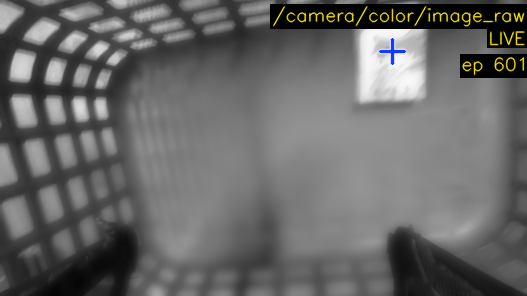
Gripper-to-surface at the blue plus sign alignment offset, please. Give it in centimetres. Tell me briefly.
Just 10.2 cm to the right and 4.9 cm up.
